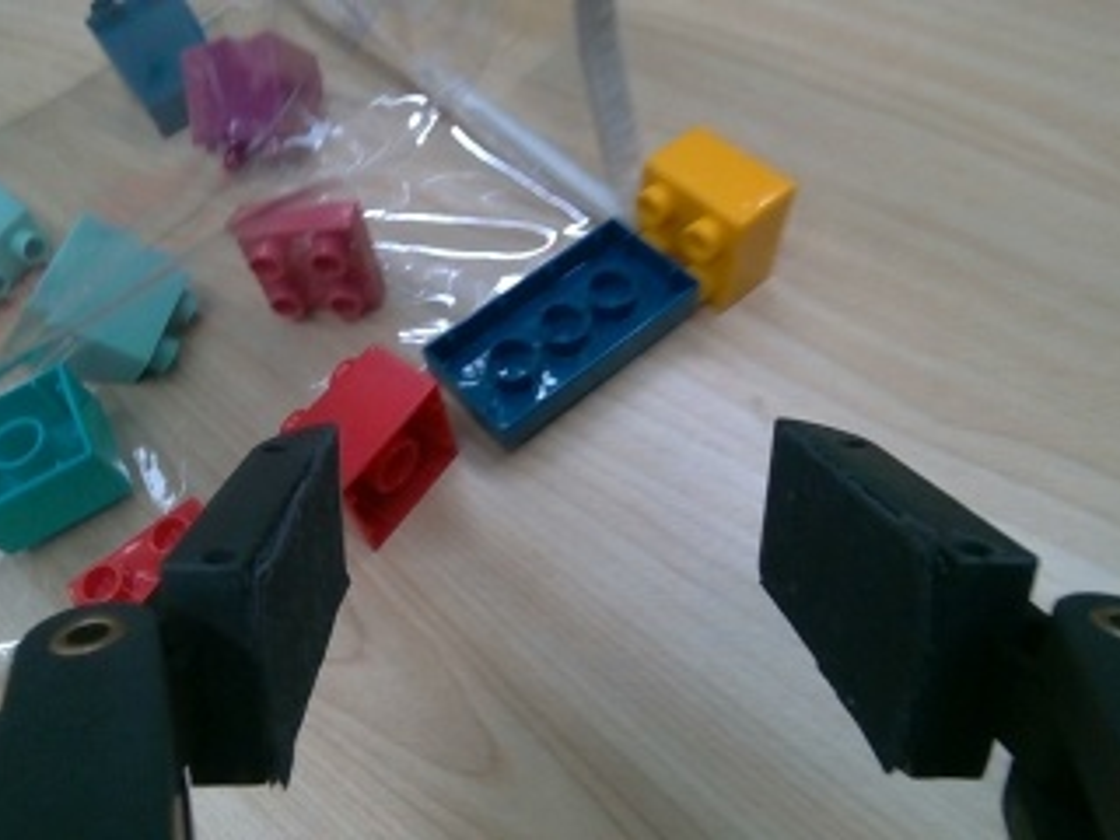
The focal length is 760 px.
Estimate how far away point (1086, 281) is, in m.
0.191
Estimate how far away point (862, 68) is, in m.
0.240
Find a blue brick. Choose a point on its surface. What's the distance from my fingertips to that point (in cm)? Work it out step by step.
Where the fingertips would meet: pixel (548, 464), depth ≈ 11.2 cm
Blue brick: pixel (547, 341), depth ≈ 18.2 cm
Ahead = object depth - fingertip depth = 18.2 - 11.2 = 7.0 cm
Right of the fingertips ≈ 0.5 cm
Down from the fingertips ≈ -2.5 cm
Straight-line distance = √(ahead² + right² + down²) = √(7.0² + 0.5² + (-2.5)²) = 7.4 cm
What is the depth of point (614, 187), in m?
0.202
